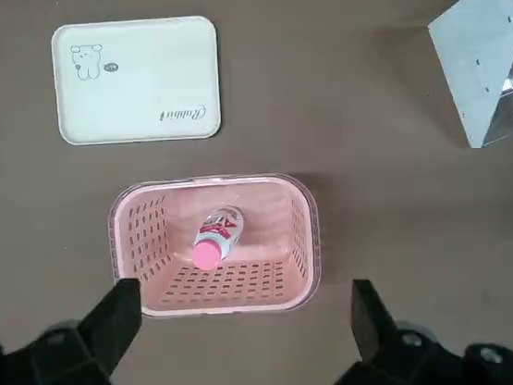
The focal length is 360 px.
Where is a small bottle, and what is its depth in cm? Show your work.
Pixel: (220, 232)
Edges: (200, 227), (231, 247)
Size in pixels = √((231 - 200)² + (247 - 227)²) = 37 px
True size ≈ 5.3 cm
Distance from the camera = focal length × true size / size in pixels = 360 × 5.3 / 37 = 51.6 cm
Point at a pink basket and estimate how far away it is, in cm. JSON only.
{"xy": [271, 271], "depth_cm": 62.9}
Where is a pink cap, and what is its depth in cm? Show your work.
Pixel: (207, 251)
Edges: (192, 254), (221, 254)
Size in pixels = 221 - 192 = 29 px
True size ≈ 3.8 cm
Distance from the camera = focal length × true size / size in pixels = 360 × 3.8 / 29 = 47.2 cm
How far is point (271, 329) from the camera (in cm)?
68.9
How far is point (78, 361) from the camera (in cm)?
8.3
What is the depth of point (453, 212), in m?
0.666
